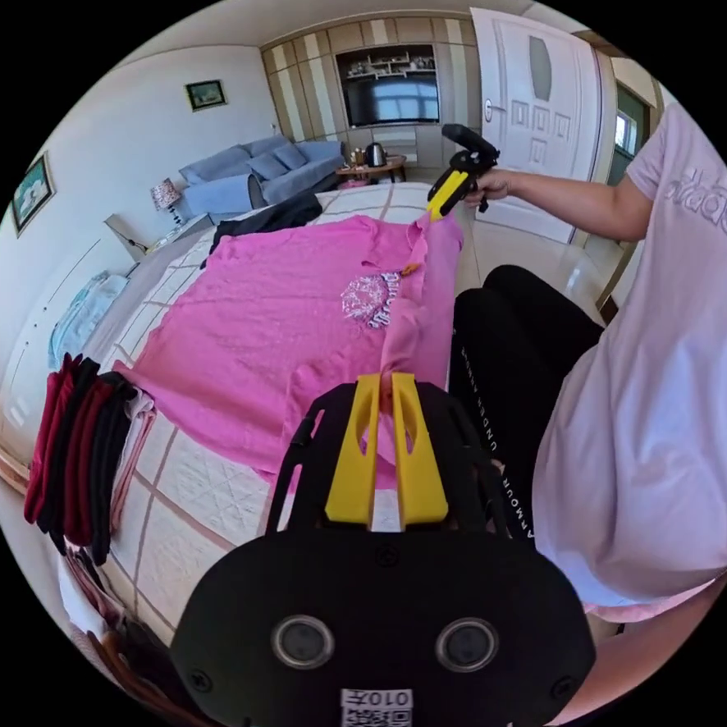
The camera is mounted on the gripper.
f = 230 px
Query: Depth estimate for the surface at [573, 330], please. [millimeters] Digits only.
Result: 293
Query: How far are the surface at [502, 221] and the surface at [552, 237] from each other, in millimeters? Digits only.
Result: 454
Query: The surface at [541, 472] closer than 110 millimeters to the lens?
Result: No.
